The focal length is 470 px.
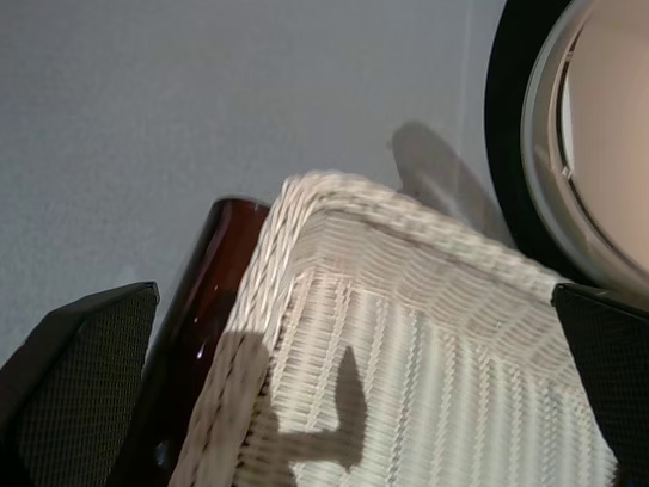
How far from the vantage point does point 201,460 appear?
0.165m

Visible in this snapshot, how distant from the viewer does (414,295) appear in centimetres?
27.7

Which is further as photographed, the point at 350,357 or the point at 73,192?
the point at 73,192

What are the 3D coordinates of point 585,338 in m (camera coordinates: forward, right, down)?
(0.091, 0.050, 0.018)

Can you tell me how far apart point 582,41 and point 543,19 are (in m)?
0.060

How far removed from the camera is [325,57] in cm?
83.7

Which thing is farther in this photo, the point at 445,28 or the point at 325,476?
the point at 445,28

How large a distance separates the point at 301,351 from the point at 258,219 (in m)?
0.078

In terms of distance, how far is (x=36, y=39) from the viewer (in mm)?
711

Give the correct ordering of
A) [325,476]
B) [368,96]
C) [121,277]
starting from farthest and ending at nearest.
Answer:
[368,96] > [121,277] > [325,476]

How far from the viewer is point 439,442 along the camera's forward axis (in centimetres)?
26.4

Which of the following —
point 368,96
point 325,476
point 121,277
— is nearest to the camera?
point 325,476

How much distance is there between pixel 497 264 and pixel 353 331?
0.284 feet

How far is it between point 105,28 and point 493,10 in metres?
0.760

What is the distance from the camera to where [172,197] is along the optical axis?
0.656 metres

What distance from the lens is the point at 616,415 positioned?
0.270ft

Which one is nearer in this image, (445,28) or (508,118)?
(508,118)

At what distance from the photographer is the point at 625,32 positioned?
0.295m

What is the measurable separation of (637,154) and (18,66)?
0.790 meters

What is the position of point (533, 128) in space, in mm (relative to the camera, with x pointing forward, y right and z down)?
(353, 155, -85)

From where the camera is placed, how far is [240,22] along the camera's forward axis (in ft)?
2.713

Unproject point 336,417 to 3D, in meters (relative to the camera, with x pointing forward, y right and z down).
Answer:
(0.247, 0.006, 0.092)

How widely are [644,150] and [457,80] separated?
2.081ft
